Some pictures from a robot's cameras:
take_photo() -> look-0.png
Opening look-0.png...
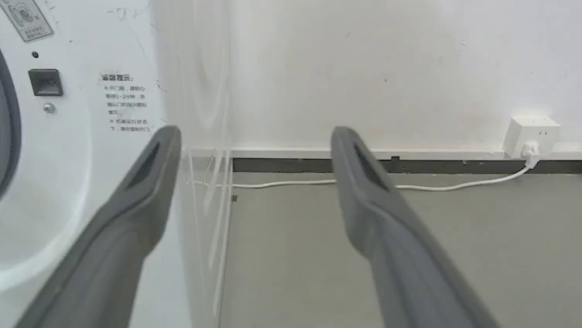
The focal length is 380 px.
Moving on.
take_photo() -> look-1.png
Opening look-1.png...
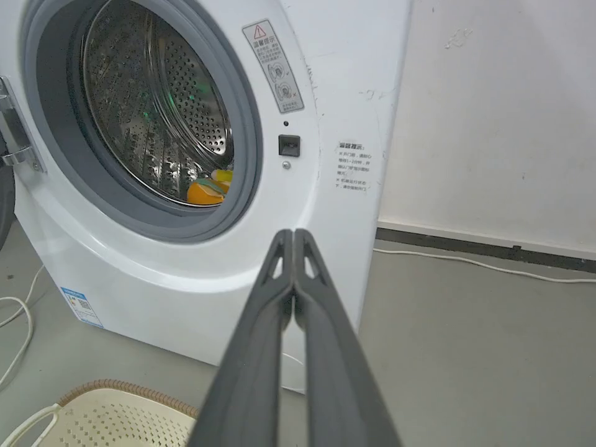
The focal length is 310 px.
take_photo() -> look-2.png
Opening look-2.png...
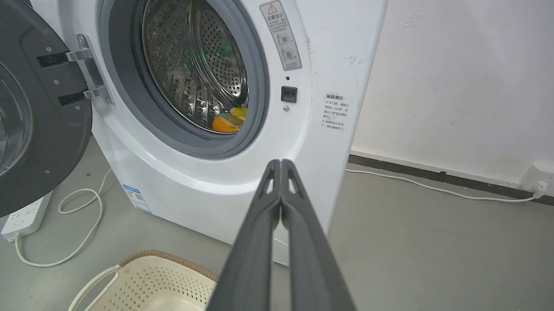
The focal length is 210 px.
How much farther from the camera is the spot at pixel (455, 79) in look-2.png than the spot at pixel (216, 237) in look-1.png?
21.3 cm.

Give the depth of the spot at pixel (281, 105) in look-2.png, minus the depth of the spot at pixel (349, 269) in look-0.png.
-42.9 cm.

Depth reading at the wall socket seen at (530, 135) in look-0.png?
Roughly 89.4 cm.

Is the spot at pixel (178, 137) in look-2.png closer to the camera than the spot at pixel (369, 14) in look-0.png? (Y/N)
Y.

